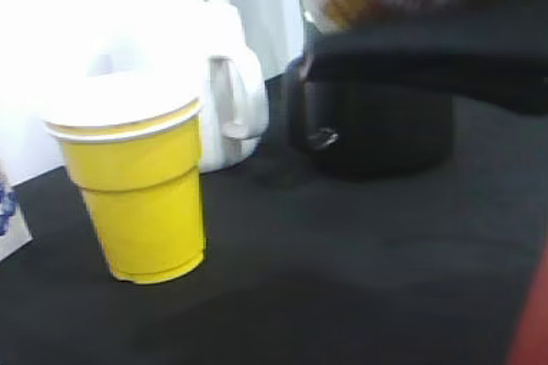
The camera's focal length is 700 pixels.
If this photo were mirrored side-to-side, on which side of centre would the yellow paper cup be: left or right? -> right
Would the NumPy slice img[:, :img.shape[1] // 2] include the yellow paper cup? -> yes
